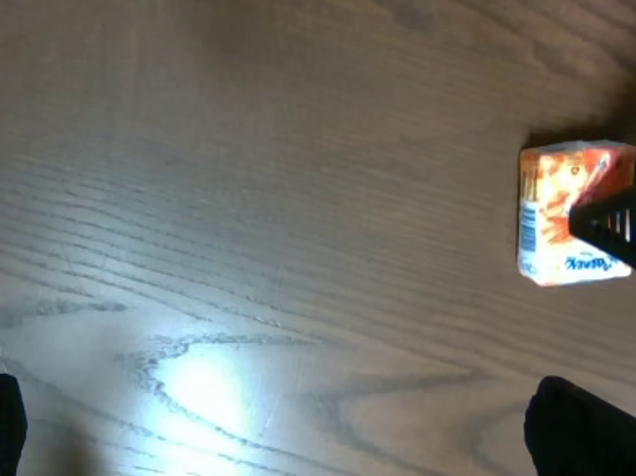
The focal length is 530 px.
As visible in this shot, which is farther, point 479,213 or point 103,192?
point 479,213

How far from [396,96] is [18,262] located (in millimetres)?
215

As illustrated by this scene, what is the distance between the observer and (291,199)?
0.928 feet

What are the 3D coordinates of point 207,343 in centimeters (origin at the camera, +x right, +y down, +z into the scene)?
(-6.3, 5.9, 29.5)

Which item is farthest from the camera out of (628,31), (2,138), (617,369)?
(617,369)

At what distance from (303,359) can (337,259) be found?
63 mm

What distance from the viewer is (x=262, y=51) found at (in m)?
0.260

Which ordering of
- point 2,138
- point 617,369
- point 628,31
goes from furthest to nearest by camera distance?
point 617,369
point 628,31
point 2,138

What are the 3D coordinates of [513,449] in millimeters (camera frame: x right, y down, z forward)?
(124, 136, 354)

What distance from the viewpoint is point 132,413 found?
29.6 centimetres

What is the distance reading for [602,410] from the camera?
0.266ft

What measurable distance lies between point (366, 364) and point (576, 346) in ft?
0.439

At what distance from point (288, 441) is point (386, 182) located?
16.5cm

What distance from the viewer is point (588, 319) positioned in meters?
0.339

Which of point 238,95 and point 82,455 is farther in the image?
point 82,455

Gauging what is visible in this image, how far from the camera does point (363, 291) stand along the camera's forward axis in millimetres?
305

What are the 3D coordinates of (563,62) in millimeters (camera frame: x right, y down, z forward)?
(132, -95, 293)

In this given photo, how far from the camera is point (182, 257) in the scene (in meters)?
0.279

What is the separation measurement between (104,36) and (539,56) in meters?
0.225

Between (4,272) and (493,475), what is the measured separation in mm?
322

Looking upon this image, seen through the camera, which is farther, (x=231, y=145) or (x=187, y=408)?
(x=187, y=408)

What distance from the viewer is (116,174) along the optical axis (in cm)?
26.1

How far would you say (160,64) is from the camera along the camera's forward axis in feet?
0.826
